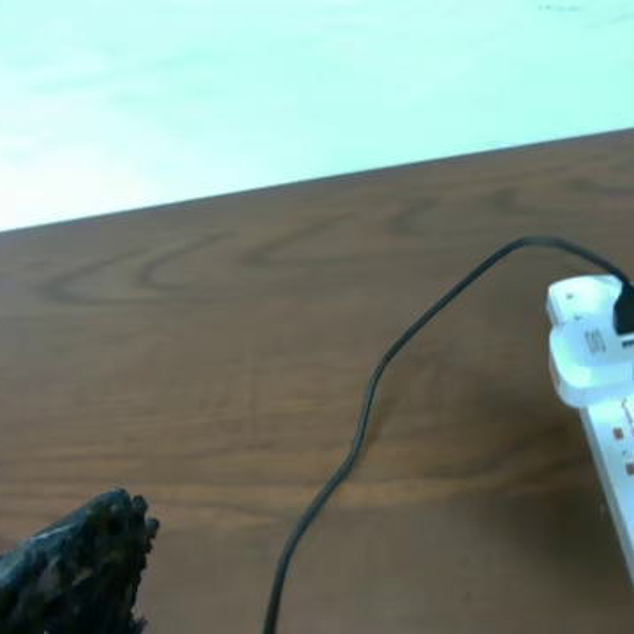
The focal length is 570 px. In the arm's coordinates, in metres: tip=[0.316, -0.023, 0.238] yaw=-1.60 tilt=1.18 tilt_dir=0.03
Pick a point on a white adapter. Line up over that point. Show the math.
White adapter: pixel (619, 381)
Spot straight below the gripper: below the picture
Error right in the picture ~ 0.096 m
Error up in the picture ~ 0.156 m
Picture right, in the arm's axes = (cos(yaw), sin(yaw)) = (cos(-1.60), sin(-1.60)) = (-0.029, -1.000)
Picture up, in the arm's axes = (-sin(yaw), cos(yaw)) = (1.000, -0.029)
Move = error right * picture right + error up * picture up = 0.096 * (-0.029, -1.000) + 0.156 * (1.000, -0.029) = (0.153, -0.101) m
Goal = tip + move = (0.316, -0.023) + (0.153, -0.101) = (0.469, -0.124) m
Distance to move = sqrt(0.153**2 + (-0.101)**2) = 0.183 m
Lined up before moving (within 0.02 m)? 0.183 >= 0.02, so no
